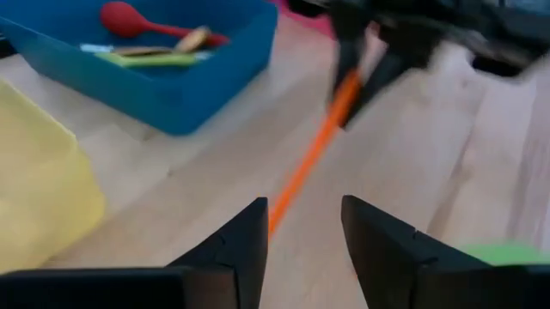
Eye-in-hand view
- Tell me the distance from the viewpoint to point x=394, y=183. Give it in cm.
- 23.1 centimetres.
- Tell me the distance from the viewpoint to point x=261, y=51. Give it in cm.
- 31.4 centimetres.
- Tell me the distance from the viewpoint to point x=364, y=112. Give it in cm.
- 29.3 centimetres.
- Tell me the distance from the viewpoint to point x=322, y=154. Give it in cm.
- 24.9 centimetres.
